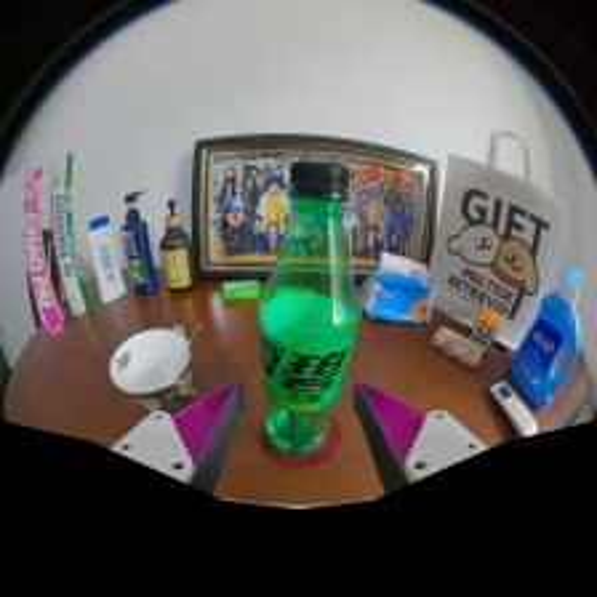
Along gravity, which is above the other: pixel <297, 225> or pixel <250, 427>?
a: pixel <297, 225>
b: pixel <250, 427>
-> a
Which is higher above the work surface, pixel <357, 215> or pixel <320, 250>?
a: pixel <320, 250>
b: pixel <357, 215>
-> a
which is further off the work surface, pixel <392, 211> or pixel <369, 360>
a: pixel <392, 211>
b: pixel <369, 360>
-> a
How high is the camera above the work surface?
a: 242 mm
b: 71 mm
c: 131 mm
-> a
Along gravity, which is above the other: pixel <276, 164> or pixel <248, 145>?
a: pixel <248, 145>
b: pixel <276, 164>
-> a
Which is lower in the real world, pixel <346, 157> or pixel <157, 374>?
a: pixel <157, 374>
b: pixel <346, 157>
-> a
